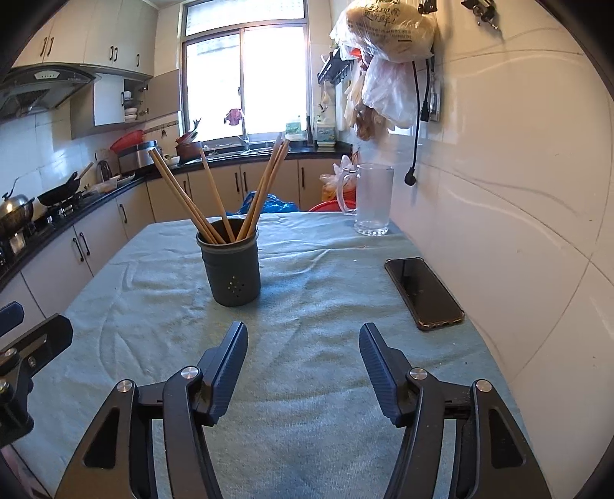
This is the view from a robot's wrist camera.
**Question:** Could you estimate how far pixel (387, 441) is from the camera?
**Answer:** About 160 mm.

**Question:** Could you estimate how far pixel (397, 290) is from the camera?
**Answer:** About 349 mm.

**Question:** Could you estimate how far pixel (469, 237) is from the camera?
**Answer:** About 433 mm.

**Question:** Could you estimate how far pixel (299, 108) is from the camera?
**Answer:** About 1715 mm.

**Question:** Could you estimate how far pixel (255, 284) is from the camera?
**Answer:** About 331 mm.

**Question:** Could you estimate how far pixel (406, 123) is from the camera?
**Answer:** About 550 mm.

